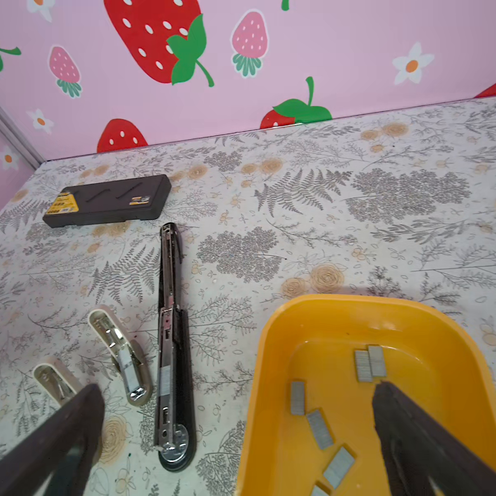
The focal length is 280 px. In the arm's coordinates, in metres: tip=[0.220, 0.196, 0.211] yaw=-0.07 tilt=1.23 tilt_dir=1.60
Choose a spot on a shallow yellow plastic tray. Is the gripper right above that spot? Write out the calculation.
Shallow yellow plastic tray: at (316, 329)
Where the gripper would land: (298, 467)
Error right in the image: about 0.037 m
Error up in the image: about 0.104 m
Image right, in the arm's axes = (cos(yaw), sin(yaw)) = (cos(-0.07), sin(-0.07)) = (0.998, -0.070)
Image up, in the arm's axes = (-sin(yaw), cos(yaw)) = (0.070, 0.998)
Move = error right * image right + error up * image up = 0.037 * (0.998, -0.070) + 0.104 * (0.070, 0.998) = (0.044, 0.101) m
Target = tip + move = (0.220, 0.196) + (0.044, 0.101) = (0.264, 0.297) m
Distance to move = sqrt(0.044^2 + 0.101^2) = 0.110 m
Lined up (within 0.02 m)? 0.110 >= 0.02, so no
